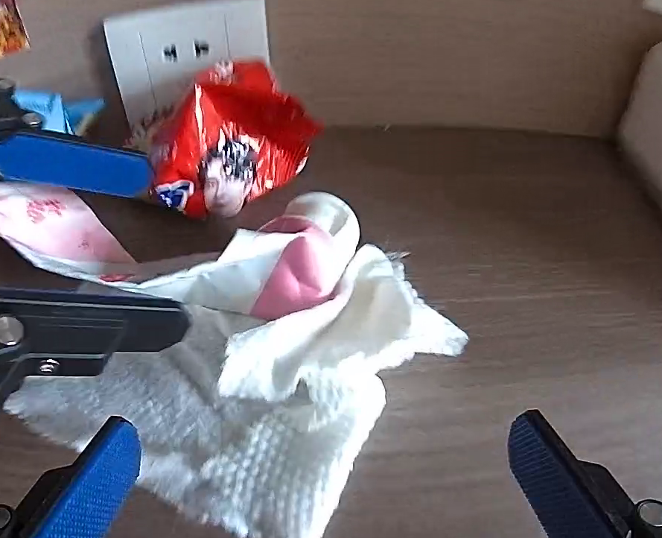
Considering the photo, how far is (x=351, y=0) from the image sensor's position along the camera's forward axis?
0.665 ft

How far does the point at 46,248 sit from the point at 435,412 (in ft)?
0.48

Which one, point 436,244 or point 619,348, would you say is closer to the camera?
point 619,348

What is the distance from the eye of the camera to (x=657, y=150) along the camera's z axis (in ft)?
0.67

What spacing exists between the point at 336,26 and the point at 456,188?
4.10 inches

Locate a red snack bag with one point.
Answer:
[237,156]

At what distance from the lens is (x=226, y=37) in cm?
20.6

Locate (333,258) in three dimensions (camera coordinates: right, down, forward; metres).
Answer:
(0.001, -0.003, 0.143)

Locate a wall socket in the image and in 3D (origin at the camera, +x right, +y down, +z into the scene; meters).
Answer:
(185,45), at (-0.074, -0.116, 0.206)

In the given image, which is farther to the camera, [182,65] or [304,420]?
[182,65]

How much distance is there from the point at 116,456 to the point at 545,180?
9.22 inches

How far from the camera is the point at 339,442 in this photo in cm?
12.9

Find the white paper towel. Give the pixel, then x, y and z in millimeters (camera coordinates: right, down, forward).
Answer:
[281, 425], at (-15, 48, 136)

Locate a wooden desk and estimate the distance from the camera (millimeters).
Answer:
[512,268], 185 millimeters

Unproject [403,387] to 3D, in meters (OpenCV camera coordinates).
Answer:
(0.025, 0.039, 0.149)

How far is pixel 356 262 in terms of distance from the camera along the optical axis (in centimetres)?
15.3

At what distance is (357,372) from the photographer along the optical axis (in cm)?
13.2

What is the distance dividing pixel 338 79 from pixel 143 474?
212mm

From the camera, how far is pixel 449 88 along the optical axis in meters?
0.24

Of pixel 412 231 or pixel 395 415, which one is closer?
pixel 395 415

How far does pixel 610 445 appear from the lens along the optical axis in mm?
129
